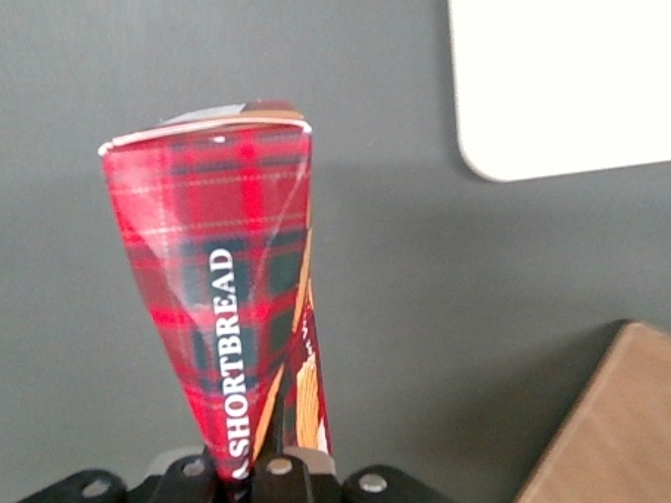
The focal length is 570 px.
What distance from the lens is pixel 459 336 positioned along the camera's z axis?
0.450m

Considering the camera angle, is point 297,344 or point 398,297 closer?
point 297,344

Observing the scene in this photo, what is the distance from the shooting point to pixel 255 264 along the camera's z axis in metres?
0.111

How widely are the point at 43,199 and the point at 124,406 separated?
0.178m

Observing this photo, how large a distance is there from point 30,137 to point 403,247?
28.4 centimetres

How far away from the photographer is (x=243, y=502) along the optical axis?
12.3 centimetres

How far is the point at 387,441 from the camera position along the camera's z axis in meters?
0.472

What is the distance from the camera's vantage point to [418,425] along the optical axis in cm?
46.9

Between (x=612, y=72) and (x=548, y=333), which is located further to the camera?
(x=548, y=333)

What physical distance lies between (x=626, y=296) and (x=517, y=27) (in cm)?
21.6

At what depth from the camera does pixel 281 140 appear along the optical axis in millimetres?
107

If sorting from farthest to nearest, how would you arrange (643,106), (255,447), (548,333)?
1. (548,333)
2. (643,106)
3. (255,447)

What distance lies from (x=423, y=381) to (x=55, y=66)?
0.360 metres

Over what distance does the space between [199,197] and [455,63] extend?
0.328m

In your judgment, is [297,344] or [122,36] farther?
[122,36]

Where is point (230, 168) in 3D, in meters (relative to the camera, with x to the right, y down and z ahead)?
(-0.020, -0.016, 0.105)

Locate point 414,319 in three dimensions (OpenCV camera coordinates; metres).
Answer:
(0.059, 0.052, 0.444)

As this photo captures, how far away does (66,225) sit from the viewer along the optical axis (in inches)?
16.19

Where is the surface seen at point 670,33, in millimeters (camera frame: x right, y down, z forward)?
(222, -146, 394)

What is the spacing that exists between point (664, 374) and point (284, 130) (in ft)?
1.236

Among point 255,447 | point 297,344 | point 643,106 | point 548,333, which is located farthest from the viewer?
point 548,333

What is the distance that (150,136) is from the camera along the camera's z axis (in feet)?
0.344

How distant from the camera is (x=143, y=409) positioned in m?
0.455
